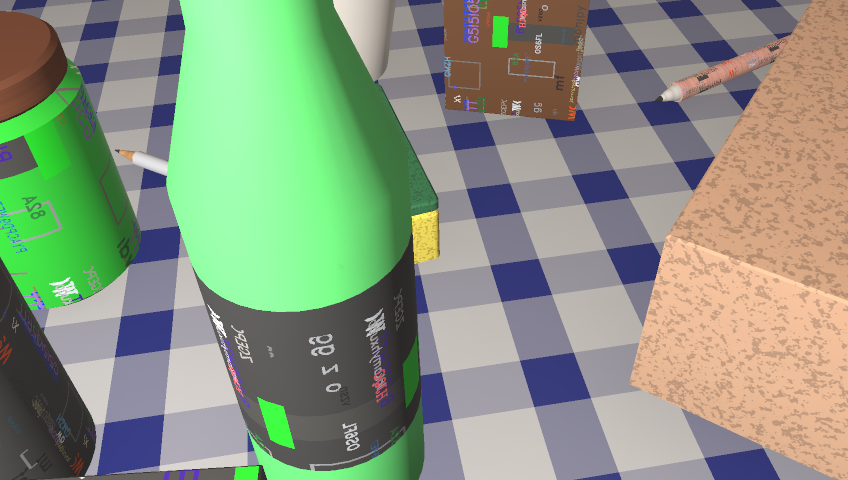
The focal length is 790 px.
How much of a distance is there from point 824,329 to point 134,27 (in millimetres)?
463

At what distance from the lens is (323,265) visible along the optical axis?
18.3 centimetres

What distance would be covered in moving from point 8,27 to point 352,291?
0.21 meters

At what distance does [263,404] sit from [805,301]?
165 millimetres

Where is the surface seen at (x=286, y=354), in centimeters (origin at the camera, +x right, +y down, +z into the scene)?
(-3.6, 3.0, 20.3)

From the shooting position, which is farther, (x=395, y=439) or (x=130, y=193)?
(x=130, y=193)

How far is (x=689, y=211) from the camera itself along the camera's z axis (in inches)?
10.32

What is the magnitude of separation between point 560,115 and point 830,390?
22.4cm

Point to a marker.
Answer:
(723, 72)

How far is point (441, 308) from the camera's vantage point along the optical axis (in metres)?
0.34

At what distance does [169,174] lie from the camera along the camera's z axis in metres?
0.19

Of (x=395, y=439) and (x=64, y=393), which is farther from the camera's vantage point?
(x=64, y=393)

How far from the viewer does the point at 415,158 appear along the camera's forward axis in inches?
14.17

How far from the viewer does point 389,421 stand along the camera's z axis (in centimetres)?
24.0

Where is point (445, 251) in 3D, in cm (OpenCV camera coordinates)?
(1.0, 0.5, 36.8)

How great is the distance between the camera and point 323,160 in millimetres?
171

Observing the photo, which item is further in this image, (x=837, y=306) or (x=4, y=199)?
(x=4, y=199)

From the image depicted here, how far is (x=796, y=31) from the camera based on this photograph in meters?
0.34
